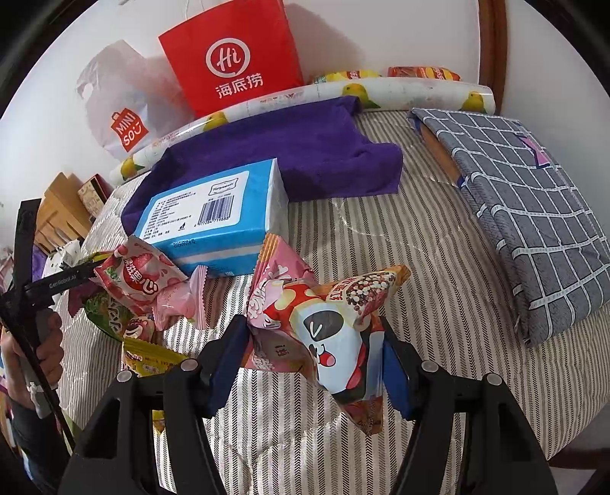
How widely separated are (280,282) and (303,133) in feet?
0.99

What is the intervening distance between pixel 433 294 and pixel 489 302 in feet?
0.17

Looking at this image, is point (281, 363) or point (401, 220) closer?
point (281, 363)

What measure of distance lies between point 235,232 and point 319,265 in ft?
0.25

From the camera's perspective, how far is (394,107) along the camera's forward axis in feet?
1.09

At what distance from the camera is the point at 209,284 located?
20.5 cm

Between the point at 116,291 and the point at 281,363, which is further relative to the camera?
the point at 116,291

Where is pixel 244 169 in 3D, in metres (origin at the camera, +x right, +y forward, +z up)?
(-0.059, 0.195, 0.080)

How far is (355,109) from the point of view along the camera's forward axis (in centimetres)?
31.8

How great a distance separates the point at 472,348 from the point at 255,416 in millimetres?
164

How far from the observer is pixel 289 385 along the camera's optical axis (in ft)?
0.48

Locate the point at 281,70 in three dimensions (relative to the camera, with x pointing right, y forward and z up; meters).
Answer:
(-0.050, 0.318, 0.337)

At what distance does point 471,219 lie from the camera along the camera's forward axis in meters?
0.19

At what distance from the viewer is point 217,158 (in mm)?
342

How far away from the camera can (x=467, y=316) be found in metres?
0.14

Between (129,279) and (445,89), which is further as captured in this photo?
(445,89)

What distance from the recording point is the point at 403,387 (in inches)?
2.56

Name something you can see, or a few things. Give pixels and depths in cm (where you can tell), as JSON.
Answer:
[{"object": "strawberry packet", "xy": [137, 278], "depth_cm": 16.2}, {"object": "green packet", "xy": [110, 316]}, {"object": "panda packet", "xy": [331, 330], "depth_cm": 7.9}, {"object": "folded grey checked cloth", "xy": [533, 213]}]
